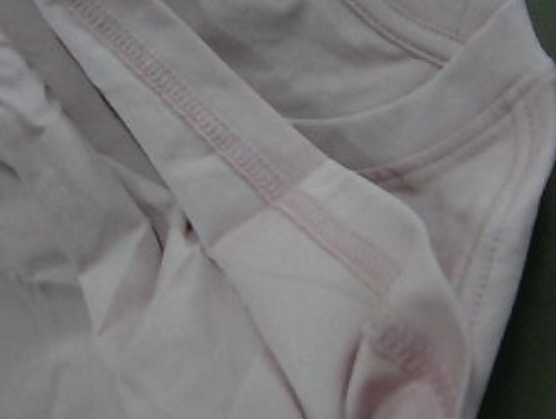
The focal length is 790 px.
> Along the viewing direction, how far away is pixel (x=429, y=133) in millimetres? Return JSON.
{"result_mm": 217}
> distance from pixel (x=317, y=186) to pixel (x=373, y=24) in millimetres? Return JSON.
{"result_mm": 49}
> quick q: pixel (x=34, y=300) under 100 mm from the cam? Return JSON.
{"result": false}
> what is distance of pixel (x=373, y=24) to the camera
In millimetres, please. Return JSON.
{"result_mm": 218}
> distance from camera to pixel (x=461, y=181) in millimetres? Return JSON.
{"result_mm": 216}
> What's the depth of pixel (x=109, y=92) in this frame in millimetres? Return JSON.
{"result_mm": 222}
